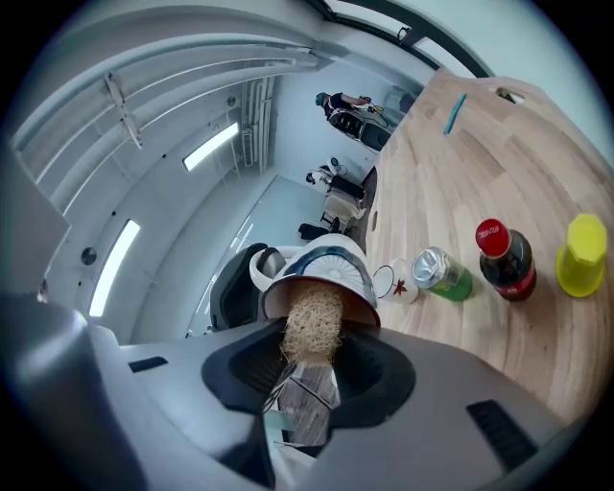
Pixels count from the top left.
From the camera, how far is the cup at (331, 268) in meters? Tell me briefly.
0.10 meters from the camera.
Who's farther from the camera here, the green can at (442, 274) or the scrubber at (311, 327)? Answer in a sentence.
The green can is deeper.
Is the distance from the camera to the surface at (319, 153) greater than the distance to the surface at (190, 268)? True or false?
True
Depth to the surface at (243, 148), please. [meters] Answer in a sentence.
The surface at (243, 148) sits about 2.88 meters away.
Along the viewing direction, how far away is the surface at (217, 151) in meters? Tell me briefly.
2.39 meters from the camera.
